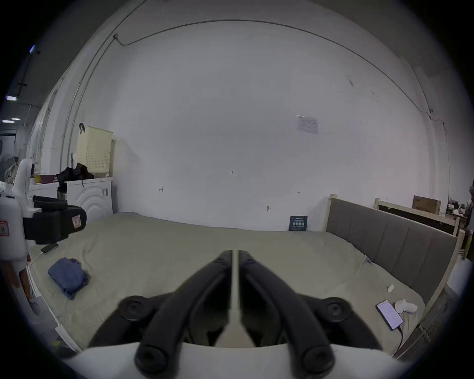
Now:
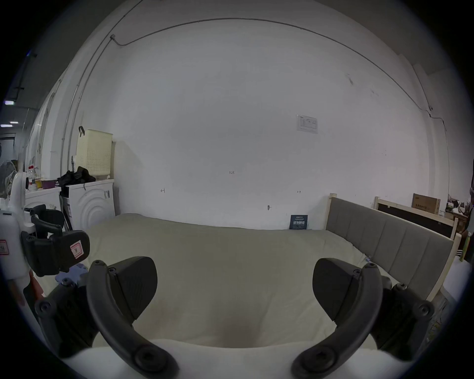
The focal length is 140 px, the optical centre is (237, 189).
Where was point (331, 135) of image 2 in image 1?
[331, 135]
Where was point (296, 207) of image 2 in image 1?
[295, 208]
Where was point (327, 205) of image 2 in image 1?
[327, 206]
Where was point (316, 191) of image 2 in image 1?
[316, 192]
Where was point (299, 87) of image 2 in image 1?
[299, 88]
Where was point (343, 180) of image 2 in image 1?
[343, 182]
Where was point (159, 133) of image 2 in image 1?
[159, 132]
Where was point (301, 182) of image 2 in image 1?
[300, 183]
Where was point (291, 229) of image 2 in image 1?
[290, 230]
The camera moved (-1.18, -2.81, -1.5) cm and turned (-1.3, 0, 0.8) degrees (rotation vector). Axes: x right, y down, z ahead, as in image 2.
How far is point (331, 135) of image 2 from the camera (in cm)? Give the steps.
In image 1: (331, 135)
Lens distortion: too large to triangulate
Depth by eye ~ 112.7 cm
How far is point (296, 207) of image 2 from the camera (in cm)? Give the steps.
In image 1: (295, 208)
Lens distortion: small
Corrected for the turn = (295, 208) rotated by (1.3, 0, -0.8) degrees = (295, 204)
Parallax in y = 204 - 207 = -3 px, too small to triangulate
Depth by eye ~ 120.8 cm
